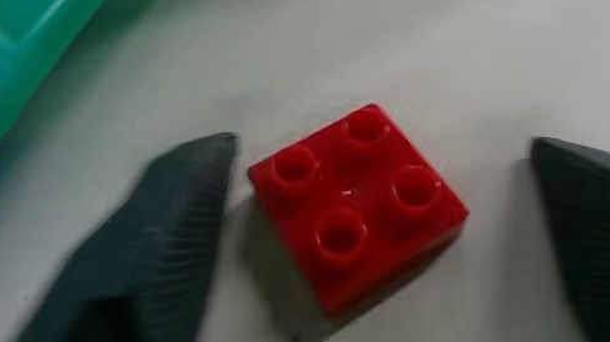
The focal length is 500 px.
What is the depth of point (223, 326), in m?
0.087
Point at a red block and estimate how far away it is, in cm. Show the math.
Position in the image: (359, 208)
Edges: (285, 247), (427, 163)
Span in pixels = sqrt((427 - 285)^2 + (247 - 163)^2) = 165 px
Real span ≈ 3.0 cm
Depth = focal length * real span / span in pixels = 500 * 3.0 / 165 = 9.1 cm
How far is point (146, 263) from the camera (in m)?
0.062
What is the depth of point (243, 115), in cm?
11.2
